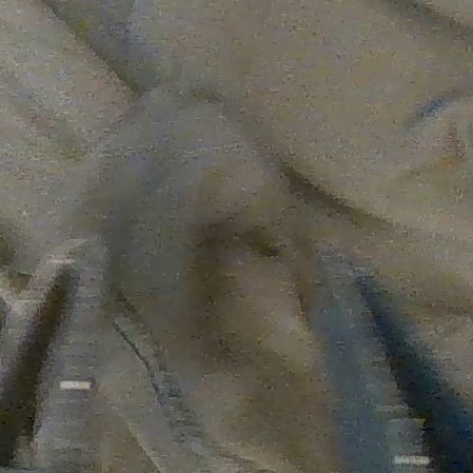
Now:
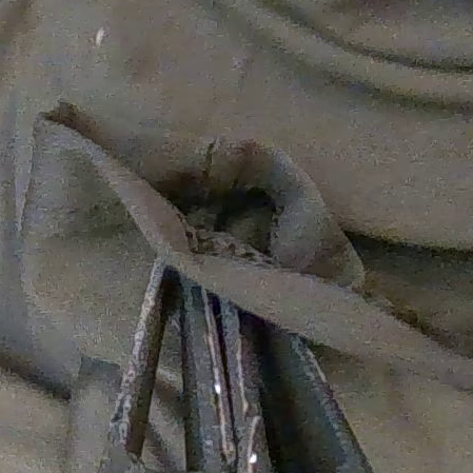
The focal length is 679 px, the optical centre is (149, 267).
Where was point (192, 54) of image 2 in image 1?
out of view
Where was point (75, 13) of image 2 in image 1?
out of view
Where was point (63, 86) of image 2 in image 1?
out of view
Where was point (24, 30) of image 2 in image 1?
out of view
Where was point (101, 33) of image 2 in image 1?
out of view
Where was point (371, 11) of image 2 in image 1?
out of view
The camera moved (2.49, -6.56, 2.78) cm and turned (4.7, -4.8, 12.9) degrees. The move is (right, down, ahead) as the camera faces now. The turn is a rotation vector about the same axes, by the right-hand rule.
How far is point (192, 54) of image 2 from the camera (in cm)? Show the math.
In image 1: out of view, so can't triangulate
Depth ≈ 15.3 cm
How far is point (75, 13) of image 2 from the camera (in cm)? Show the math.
In image 1: out of view, so can't triangulate
Depth ≈ 15.3 cm
